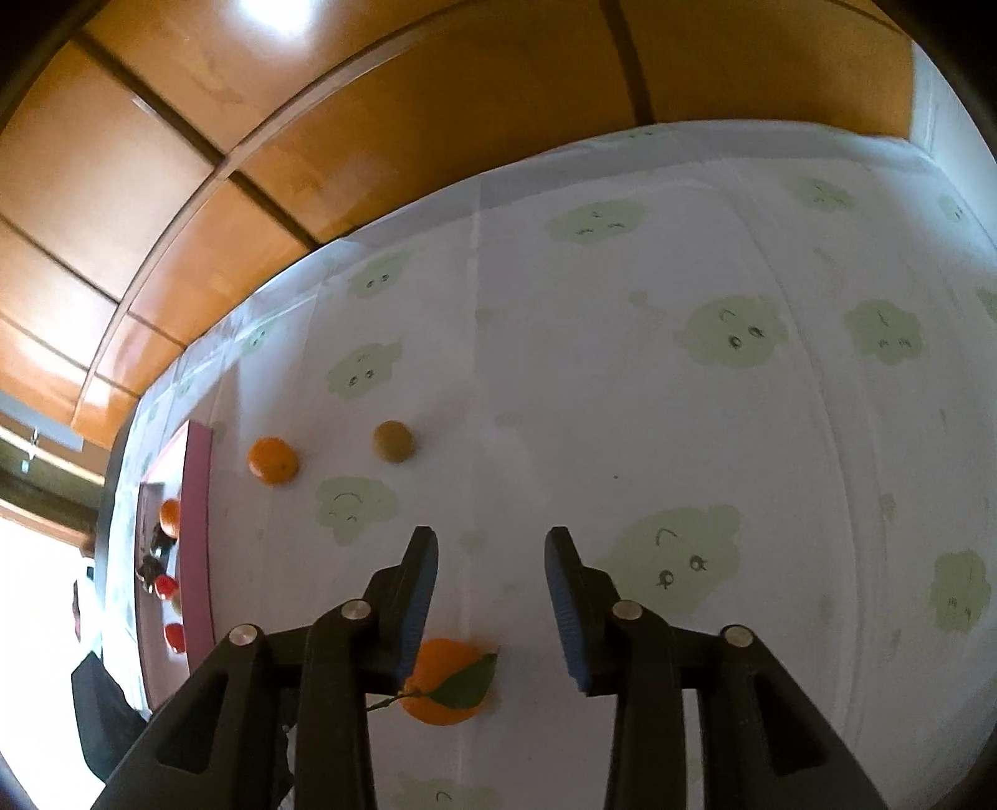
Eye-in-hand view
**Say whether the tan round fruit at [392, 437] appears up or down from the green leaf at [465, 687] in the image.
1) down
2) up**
2) up

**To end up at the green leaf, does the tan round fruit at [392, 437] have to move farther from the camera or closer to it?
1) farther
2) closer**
2) closer

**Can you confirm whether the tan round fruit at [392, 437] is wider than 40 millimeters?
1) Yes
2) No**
2) No

